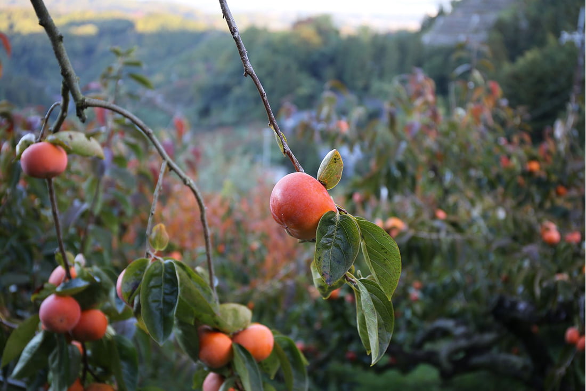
1. The twig at (172,167) vs the ripe persimmon at (300,204), which is nearer the lens?
Options: the ripe persimmon | the twig
the ripe persimmon
2. Need depth of the fruit stem at (57,227) from the camera.
Options: 2610 millimetres | 895 millimetres | 1529 millimetres | 524 millimetres
895 millimetres
3. From where the camera sits, does the large green leaf at (159,299) lie nearer than point (279,202)?
Options: No | Yes
No
4. distance camera the green leaf at (374,317)
Options: 1371 millimetres | 699 millimetres
699 millimetres
5. Estimate the camera's range to point (170,272).
Options: 1227 millimetres | 2528 millimetres | 1762 millimetres | 855 millimetres
855 millimetres
6. More than 470 millimetres between the camera and point (73,303)?
Options: Yes | No
Yes
7. Point (161,283) — depth?
Options: 1471 millimetres | 844 millimetres | 277 millimetres | 484 millimetres
844 millimetres
8. How far apart are the large green leaf at (159,299) and the fruit stem at (57,227) in real space, point to point?
Options: 302 millimetres | 528 millimetres | 99 millimetres | 173 millimetres
173 millimetres
